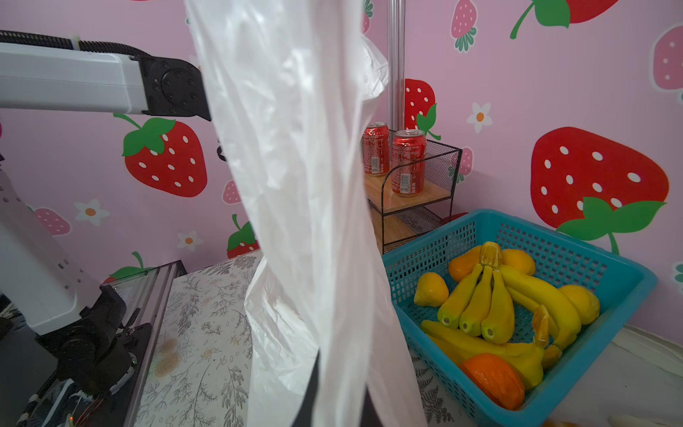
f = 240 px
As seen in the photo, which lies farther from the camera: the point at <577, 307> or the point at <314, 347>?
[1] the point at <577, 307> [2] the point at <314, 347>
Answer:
1
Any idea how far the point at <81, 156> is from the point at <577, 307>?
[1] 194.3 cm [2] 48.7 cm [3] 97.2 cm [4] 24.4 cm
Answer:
3
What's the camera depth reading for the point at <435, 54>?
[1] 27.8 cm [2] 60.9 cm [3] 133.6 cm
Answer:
2
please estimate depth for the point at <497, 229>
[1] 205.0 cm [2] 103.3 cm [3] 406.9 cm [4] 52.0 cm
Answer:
4
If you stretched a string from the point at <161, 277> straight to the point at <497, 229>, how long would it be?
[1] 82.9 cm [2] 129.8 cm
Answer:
1
